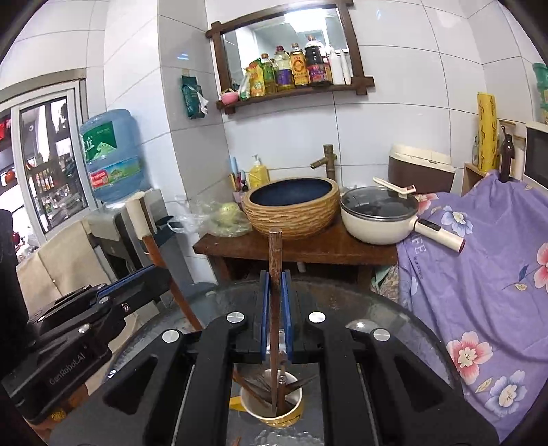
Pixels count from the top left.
Q: I'd like to know which is nearer the camera: the surface at (329, 119) or the surface at (347, 194). Format: JSON
A: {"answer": "surface at (347, 194)"}
Q: I'd like to know which is nearer the camera: the surface at (138, 282) or the surface at (422, 270). Format: JSON
A: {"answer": "surface at (138, 282)"}
Q: I'd like to know which is nearer the camera: the surface at (143, 270) or the surface at (304, 155). Format: JSON
A: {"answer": "surface at (143, 270)"}
Q: Checking: how far is the surface at (158, 277) from my camera right now? [millimeters] Format: JSON
A: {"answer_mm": 116}
Q: Find the real distance, not the image one, between the surface at (422, 270) and the surface at (329, 119). [millimeters] Format: JSON
A: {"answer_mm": 753}
Q: Tell me the distance between the surface at (347, 194) and the surface at (138, 282). [millimeters] Format: JSON
A: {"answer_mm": 737}
